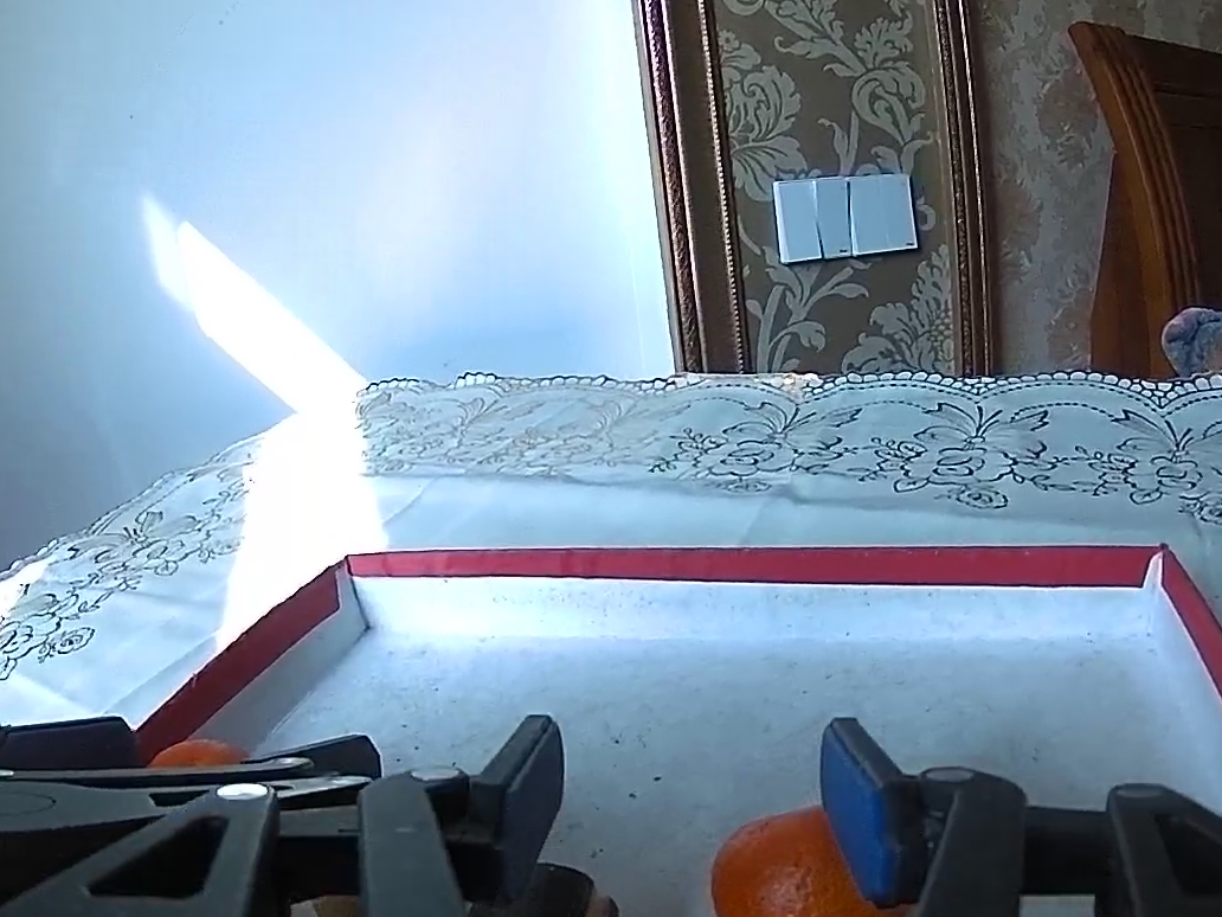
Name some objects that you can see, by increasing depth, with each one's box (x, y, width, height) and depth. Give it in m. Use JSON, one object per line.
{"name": "white light switch", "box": [772, 179, 51, 85], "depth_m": 0.893}
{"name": "white light switch", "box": [813, 177, 40, 81], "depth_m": 0.902}
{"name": "white light switch", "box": [847, 173, 71, 83], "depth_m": 0.929}

